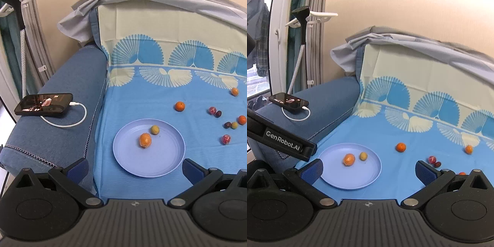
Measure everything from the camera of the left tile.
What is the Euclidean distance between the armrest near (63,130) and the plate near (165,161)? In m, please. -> 0.276
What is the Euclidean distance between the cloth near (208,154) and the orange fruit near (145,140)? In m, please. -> 0.200
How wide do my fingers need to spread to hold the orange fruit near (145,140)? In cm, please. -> 3.6
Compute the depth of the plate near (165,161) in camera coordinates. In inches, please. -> 15.1
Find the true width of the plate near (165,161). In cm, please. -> 20.5
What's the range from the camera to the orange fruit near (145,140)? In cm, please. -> 40.3
